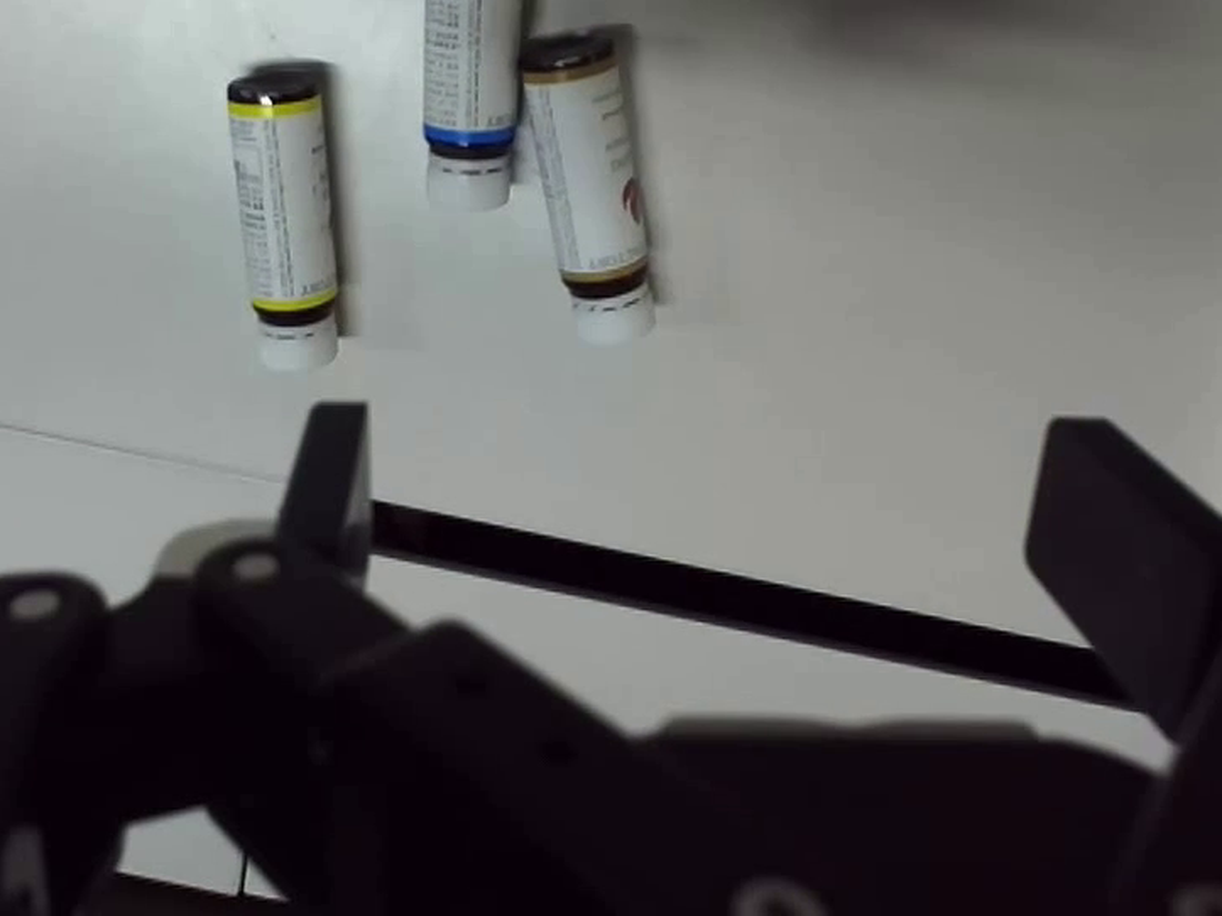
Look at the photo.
[INFO] physical length of the brown-banded bottle located at x=594, y=173: 80 millimetres
[INFO] physical length of the yellow-banded bottle located at x=284, y=201: 80 millimetres
[INFO] straight-line distance the yellow-banded bottle located at x=284, y=201 to the blue-banded bottle located at x=475, y=29: 67 millimetres
[INFO] the blue-banded bottle located at x=475, y=29 camera range: 297 millimetres
